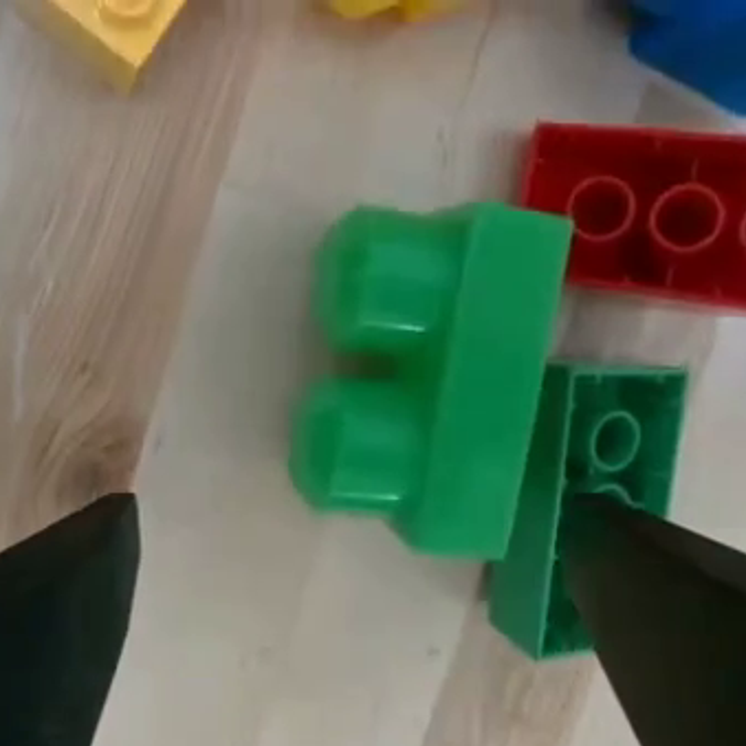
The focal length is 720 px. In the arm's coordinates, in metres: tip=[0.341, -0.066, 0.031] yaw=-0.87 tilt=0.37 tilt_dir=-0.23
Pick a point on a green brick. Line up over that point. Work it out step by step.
Green brick: at (436, 377)
Going straight down, the gripper lands at: (312, 489)
Offset right in the image ≈ 0.019 m
Offset up in the image ≈ 0.022 m
Image right, in the arm's axes = (cos(yaw), sin(yaw)) = (cos(-0.87), sin(-0.87)) = (0.645, -0.764)
Image up, in the arm's axes = (-sin(yaw), cos(yaw)) = (0.764, 0.645)
Move = offset right × image right + offset up × image up = 0.019 × (0.645, -0.764) + 0.022 × (0.764, 0.645) = (0.029, 0.000) m
Target = tip + move = (0.341, -0.066) + (0.029, 0.000) = (0.370, -0.066) m
Distance to move = √(0.029² + 0.000²) = 0.029 m
Lined up before the move (within 0.02 m)? 0.029 ≥ 0.02, so no
